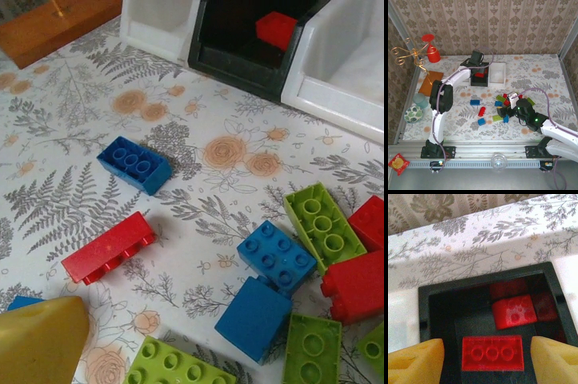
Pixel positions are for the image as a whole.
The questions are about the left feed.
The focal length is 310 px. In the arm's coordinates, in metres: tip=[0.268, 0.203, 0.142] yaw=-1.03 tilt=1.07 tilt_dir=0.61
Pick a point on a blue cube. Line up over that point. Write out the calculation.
Blue cube: pixel (255, 317)
Spot straight below the gripper: (267, 361)
Gap right in the picture: about -0.005 m
Gap up in the picture: about 0.021 m
Picture right, in the arm's axes = (cos(yaw), sin(yaw)) = (cos(-1.03), sin(-1.03)) = (0.515, -0.857)
Picture up, in the arm's axes = (-sin(yaw), cos(yaw)) = (0.857, 0.515)
Move = gap right * picture right + gap up * picture up = -0.005 * (0.515, -0.857) + 0.021 * (0.857, 0.515) = (0.015, 0.015) m
Target = tip + move = (0.268, 0.203) + (0.015, 0.015) = (0.283, 0.218) m
Length of the move = sqrt(0.015^2 + 0.015^2) = 0.021 m
Lined up before moving (within 0.02 m)? 0.021 >= 0.02, so no
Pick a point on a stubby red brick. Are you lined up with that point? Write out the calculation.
Stubby red brick: pixel (364, 285)
Spot straight below the gripper: (267, 361)
Gap right in the picture: about 0.062 m
Gap up in the picture: about 0.037 m
Picture right, in the arm's axes = (cos(yaw), sin(yaw)) = (cos(-1.03), sin(-1.03)) = (0.515, -0.857)
Picture up, in the arm's axes = (-sin(yaw), cos(yaw)) = (0.857, 0.515)
Move = gap right * picture right + gap up * picture up = 0.062 * (0.515, -0.857) + 0.037 * (0.857, 0.515) = (0.064, -0.034) m
Target = tip + move = (0.268, 0.203) + (0.064, -0.034) = (0.332, 0.169) m
Length of the move = sqrt(0.064^2 + (-0.034)^2) = 0.072 m
Lined up (within 0.02 m)? 0.072 >= 0.02, so no
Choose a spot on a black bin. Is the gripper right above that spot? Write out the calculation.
Black bin: pixel (244, 68)
Spot straight below the gripper: (267, 361)
Gap right in the picture: about -0.002 m
Gap up in the picture: about 0.253 m
Picture right, in the arm's axes = (cos(yaw), sin(yaw)) = (cos(-1.03), sin(-1.03)) = (0.515, -0.857)
Picture up, in the arm's axes = (-sin(yaw), cos(yaw)) = (0.857, 0.515)
Move = gap right * picture right + gap up * picture up = -0.002 * (0.515, -0.857) + 0.253 * (0.857, 0.515) = (0.216, 0.132) m
Target = tip + move = (0.268, 0.203) + (0.216, 0.132) = (0.484, 0.335) m
Length of the move = sqrt(0.216^2 + 0.132^2) = 0.253 m
Lined up (within 0.02 m)? 0.253 >= 0.02, so no
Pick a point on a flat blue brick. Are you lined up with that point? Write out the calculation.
Flat blue brick: pixel (276, 255)
Spot straight below the gripper: (267, 361)
Gap right in the picture: about 0.011 m
Gap up in the picture: about 0.066 m
Picture right, in the arm's axes = (cos(yaw), sin(yaw)) = (cos(-1.03), sin(-1.03)) = (0.515, -0.857)
Picture up, in the arm's axes = (-sin(yaw), cos(yaw)) = (0.857, 0.515)
Move = gap right * picture right + gap up * picture up = 0.011 * (0.515, -0.857) + 0.066 * (0.857, 0.515) = (0.062, 0.025) m
Target = tip + move = (0.268, 0.203) + (0.062, 0.025) = (0.330, 0.228) m
Length of the move = sqrt(0.062^2 + 0.025^2) = 0.067 m
Lined up (within 0.02 m)? 0.067 >= 0.02, so no
